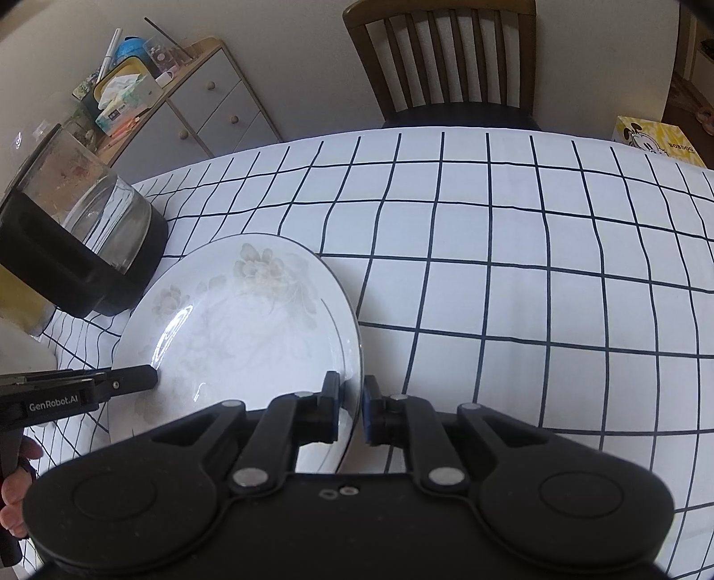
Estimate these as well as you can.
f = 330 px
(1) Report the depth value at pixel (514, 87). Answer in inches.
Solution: about 25.3 inches
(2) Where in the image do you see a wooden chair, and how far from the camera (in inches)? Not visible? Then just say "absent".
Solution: (446, 63), 26.1 inches
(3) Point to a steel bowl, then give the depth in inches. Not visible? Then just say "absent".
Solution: absent
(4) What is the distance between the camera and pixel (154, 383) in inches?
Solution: about 8.0 inches
